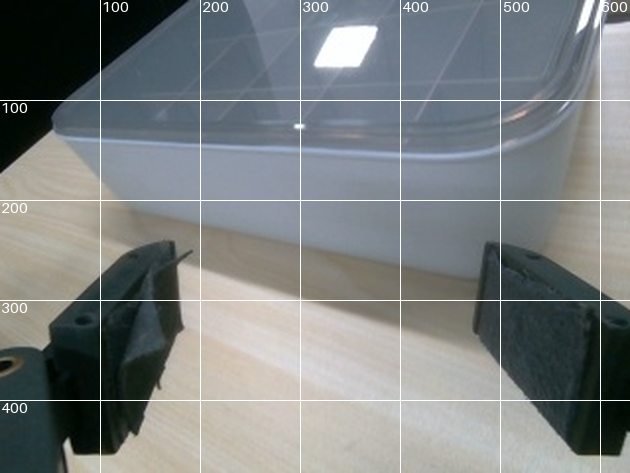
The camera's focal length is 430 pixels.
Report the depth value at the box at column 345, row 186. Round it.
From the viewpoint of this photo, the box at column 345, row 186 is 19 cm away.
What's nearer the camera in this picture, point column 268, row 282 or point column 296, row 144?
Between point column 268, row 282 and point column 296, row 144, the one more in the foreground is point column 296, row 144.
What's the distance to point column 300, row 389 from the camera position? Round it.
Point column 300, row 389 lies at roughly 20 cm from the camera.
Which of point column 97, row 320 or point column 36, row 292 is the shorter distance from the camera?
Of point column 36, row 292 and point column 97, row 320, the one nearer the lens is point column 97, row 320.
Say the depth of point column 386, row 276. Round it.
Point column 386, row 276 appears at a camera distance of 22 cm.
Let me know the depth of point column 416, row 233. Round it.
Point column 416, row 233 lies at roughly 19 cm from the camera.
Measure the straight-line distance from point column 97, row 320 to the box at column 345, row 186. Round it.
distance from point column 97, row 320 to the box at column 345, row 186 is roughly 14 cm
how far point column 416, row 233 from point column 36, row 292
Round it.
The distance of point column 416, row 233 from point column 36, row 292 is about 27 cm.
